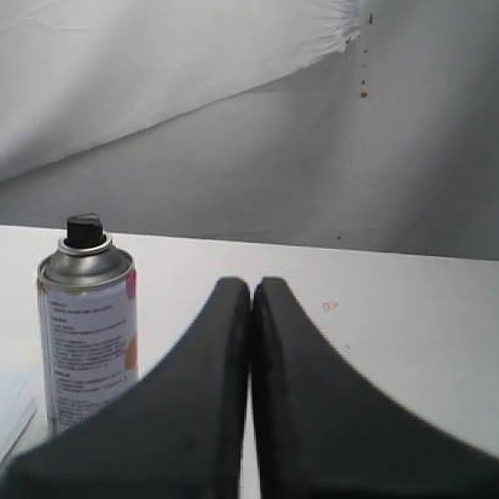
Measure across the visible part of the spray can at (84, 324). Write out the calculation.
Actual size ≈ 5.9 cm
Edge pixels: (40, 327), (136, 322)
Size in pixels = √((136 - 40)² + (327 - 322)²) = 96 px
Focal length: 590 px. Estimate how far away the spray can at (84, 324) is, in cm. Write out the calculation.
Depth = focal length · actual size / size in pixels = 590 · 5.9 / 96 = 36.3 cm
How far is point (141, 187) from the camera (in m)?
1.007
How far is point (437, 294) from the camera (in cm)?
62.2
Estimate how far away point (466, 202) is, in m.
0.988
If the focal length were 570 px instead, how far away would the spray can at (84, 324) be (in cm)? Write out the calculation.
Depth = focal length · actual size / size in pixels = 570 · 5.9 / 96 = 35.0 cm
